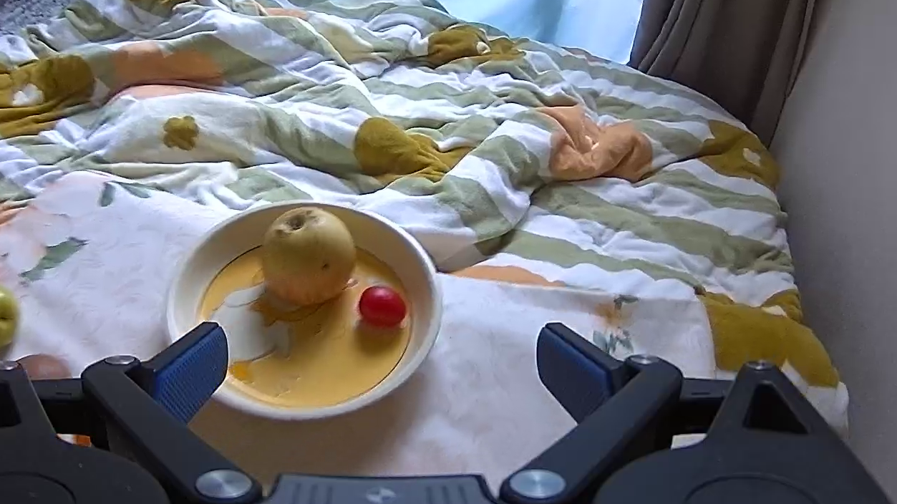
Imagine someone sliding the brown kiwi over to the large yellow-brown pear. Right or left, in the image? right
Against the small red tomato at 382,306, is the brown kiwi positioned right or left in this shot? left
If the robot picked up the brown kiwi and carried it over to the large yellow-brown pear, would it move up or down in the image? up
